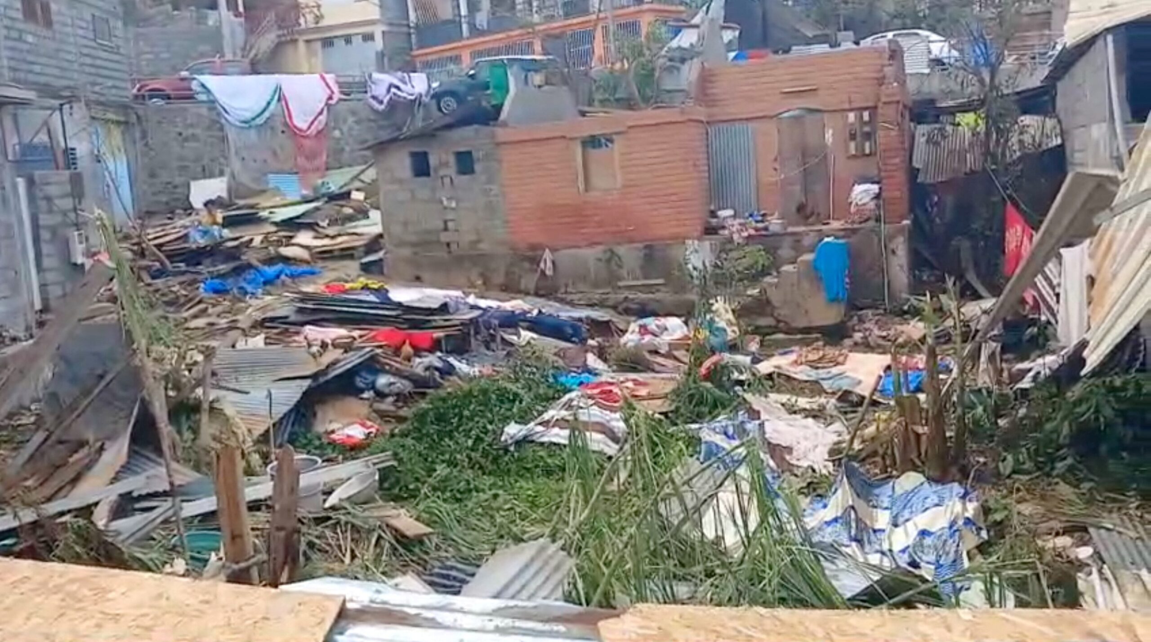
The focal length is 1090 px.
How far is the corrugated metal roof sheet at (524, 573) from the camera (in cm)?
358.6
